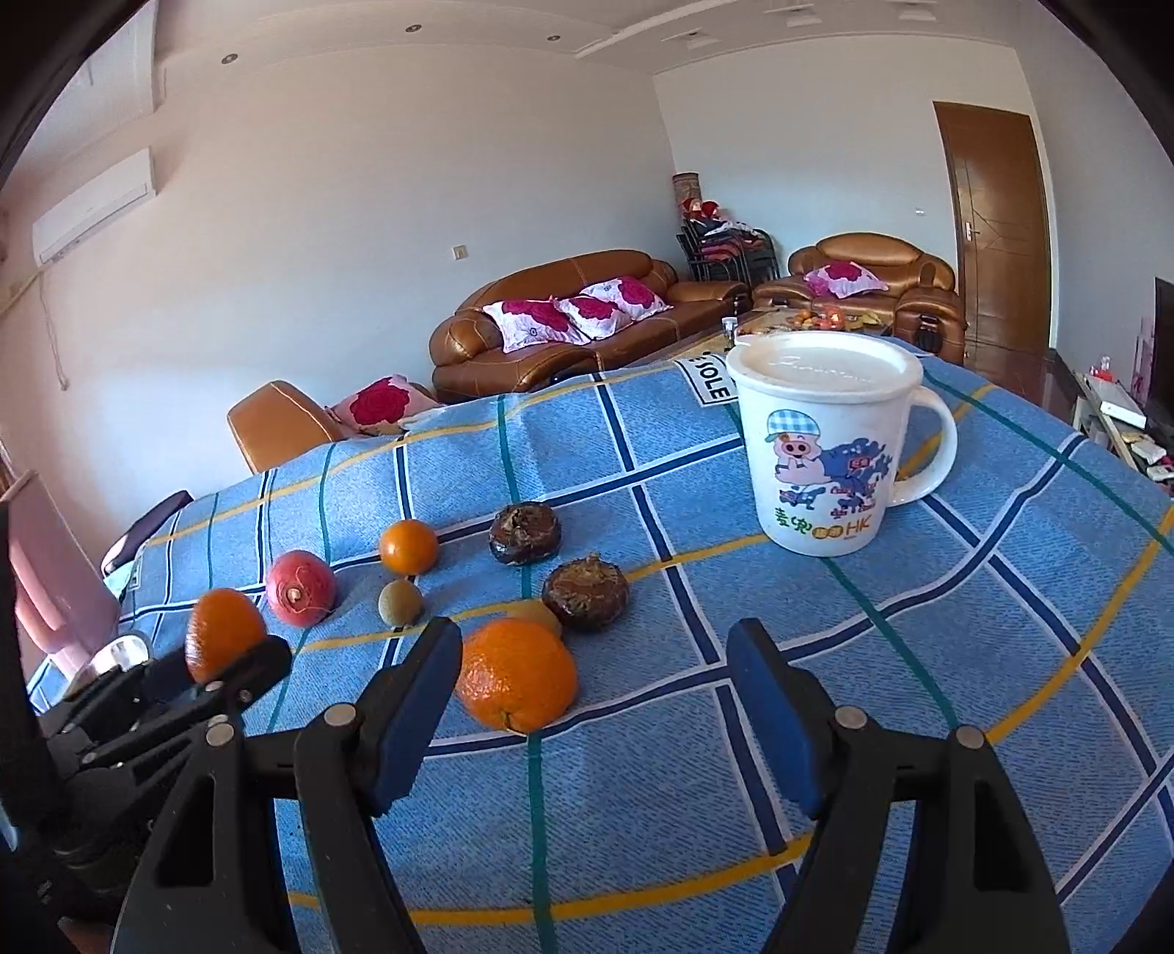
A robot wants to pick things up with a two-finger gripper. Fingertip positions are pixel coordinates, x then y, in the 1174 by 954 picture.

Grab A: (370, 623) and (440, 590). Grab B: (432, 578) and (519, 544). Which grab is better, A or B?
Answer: A

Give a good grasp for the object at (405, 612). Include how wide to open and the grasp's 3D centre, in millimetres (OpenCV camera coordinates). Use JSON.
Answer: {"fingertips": [[362, 630], [449, 594]], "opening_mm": 57, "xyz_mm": [-106, 61, 234]}

